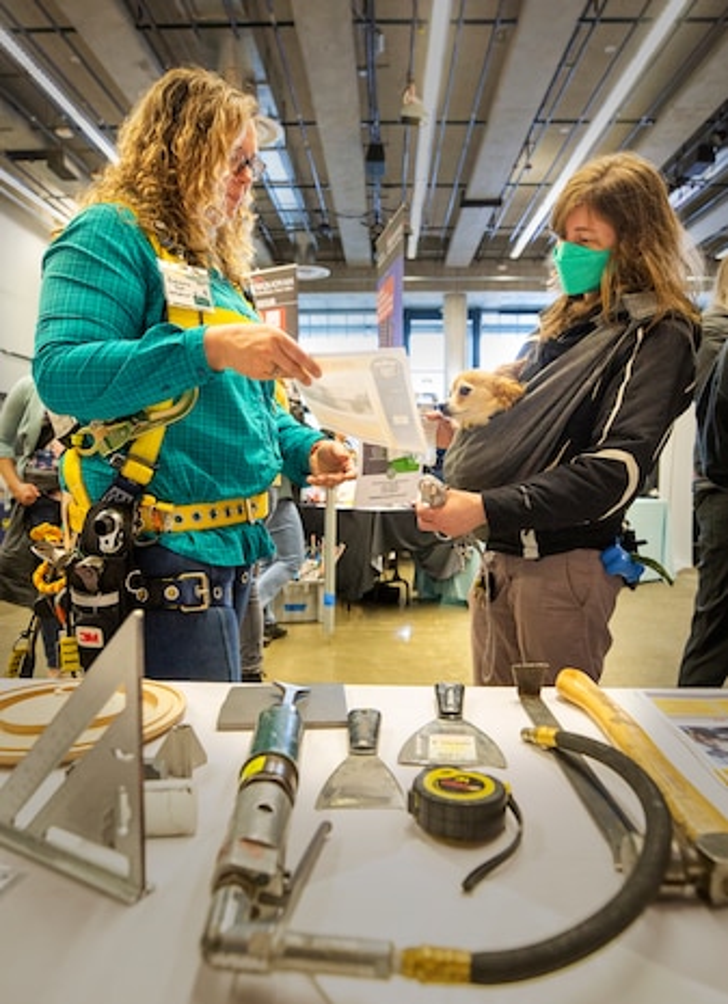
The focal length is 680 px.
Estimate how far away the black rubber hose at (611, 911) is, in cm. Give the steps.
Endpoints: (584, 735), (491, 985)
Physical size ≈ 17.6 cm
Apparent size = √((584 − 491)² + (985 − 735)²) = 267 px
Distance from the camera = focal length × physical size ÷ apparent size = 680 × 17.6 ÷ 267 = 44.8 cm
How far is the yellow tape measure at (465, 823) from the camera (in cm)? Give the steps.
Endpoints: (422, 769), (492, 872)
Physical size ≈ 11.5 cm
Apparent size = √((492 − 422)² + (872 − 769)²) = 125 px
Distance from the camera = focal length × physical size ÷ apparent size = 680 × 11.5 ÷ 125 = 62.6 cm
